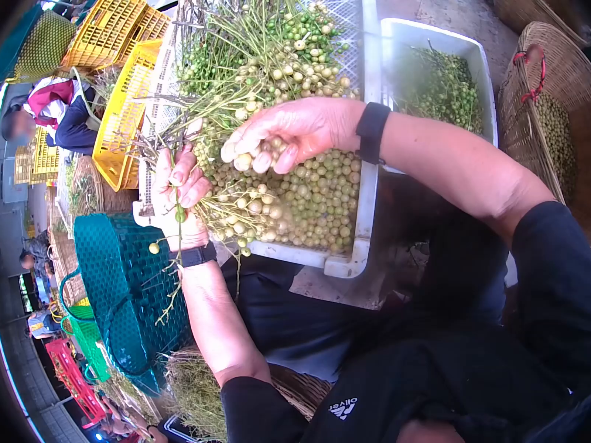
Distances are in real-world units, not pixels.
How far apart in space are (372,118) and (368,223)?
16.7 centimetres

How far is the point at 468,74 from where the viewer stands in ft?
1.162

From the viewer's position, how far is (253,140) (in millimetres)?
223

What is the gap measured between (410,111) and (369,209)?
285mm

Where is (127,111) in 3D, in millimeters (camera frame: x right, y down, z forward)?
(-804, -516, 764)

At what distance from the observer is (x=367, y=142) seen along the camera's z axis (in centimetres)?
21.2

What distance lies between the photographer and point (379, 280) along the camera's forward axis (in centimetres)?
66.0

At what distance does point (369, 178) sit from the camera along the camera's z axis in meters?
0.309

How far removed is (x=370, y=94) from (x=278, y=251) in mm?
291

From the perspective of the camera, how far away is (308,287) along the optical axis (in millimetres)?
751

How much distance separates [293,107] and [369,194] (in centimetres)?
17.0

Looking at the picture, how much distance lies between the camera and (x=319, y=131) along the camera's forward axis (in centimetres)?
23.2

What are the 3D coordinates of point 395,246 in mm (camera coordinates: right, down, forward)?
(300, 76, 637)

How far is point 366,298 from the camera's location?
2.221 ft

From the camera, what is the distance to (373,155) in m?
0.220

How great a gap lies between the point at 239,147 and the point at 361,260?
0.221 meters

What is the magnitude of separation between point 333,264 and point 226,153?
21.1 centimetres

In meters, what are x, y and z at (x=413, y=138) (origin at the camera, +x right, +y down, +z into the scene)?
(0.110, -0.077, 0.181)
